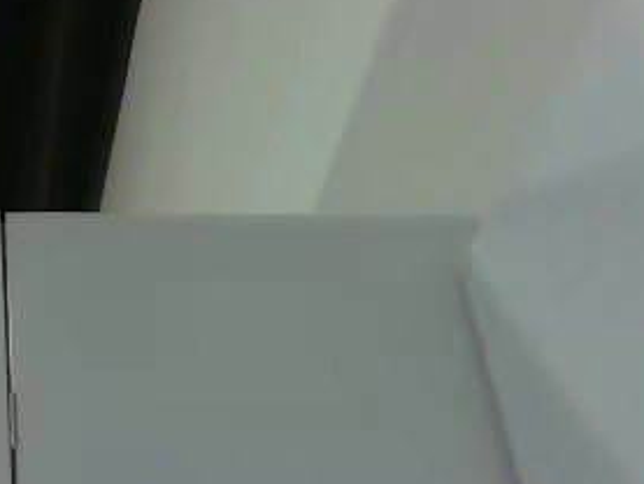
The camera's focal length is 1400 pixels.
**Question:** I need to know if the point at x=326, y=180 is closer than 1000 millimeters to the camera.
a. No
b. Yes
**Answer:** a

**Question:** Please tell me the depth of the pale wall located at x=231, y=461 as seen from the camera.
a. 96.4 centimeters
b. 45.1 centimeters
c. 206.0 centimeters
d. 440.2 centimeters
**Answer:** a

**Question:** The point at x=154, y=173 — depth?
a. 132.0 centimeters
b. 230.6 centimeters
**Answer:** b

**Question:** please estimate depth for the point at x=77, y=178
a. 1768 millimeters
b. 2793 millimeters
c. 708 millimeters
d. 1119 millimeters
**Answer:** b

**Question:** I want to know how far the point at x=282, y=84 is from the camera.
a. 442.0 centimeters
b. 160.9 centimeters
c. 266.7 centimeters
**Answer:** b

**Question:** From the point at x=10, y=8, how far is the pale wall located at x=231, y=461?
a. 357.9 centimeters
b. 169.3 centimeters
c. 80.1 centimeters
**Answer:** b

